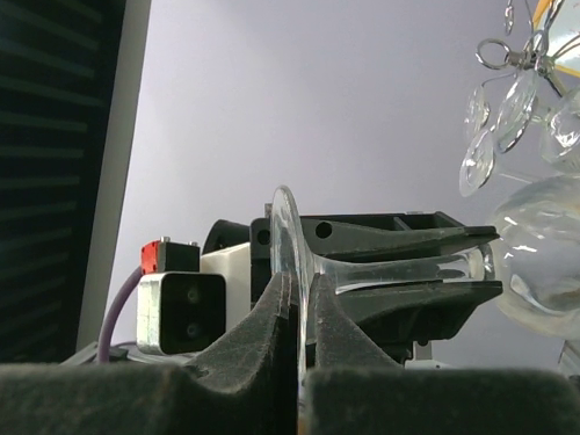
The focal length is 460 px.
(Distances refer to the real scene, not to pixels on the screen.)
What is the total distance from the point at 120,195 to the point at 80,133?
411 mm

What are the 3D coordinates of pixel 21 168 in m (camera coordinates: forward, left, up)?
(2.379, 1.350, 0.246)

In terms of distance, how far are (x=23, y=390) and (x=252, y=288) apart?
20.5 cm

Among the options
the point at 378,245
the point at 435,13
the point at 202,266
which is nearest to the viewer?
the point at 378,245

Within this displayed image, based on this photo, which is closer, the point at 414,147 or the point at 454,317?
the point at 454,317

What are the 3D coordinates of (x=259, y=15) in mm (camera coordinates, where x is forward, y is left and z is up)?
(845, 56, 373)

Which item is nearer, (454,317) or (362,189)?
(454,317)

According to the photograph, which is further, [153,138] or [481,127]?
[153,138]

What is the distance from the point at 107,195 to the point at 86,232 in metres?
0.291

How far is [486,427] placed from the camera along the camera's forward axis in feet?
0.095

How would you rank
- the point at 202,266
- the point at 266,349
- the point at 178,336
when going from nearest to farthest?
1. the point at 266,349
2. the point at 178,336
3. the point at 202,266

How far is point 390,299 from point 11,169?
257.9 cm

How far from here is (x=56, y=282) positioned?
2.826 metres

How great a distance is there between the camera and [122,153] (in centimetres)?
276.9

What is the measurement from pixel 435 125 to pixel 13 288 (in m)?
2.548

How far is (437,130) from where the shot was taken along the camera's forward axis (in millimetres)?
812

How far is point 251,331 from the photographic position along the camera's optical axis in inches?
3.63

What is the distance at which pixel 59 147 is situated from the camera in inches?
100.30

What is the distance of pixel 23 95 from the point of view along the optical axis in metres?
2.270

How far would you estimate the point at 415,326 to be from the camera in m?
0.217

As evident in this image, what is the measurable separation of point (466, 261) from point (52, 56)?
261.2 cm

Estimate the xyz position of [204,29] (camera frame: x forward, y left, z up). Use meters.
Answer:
(0.868, 0.159, 0.354)

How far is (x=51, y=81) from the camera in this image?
238.2 centimetres
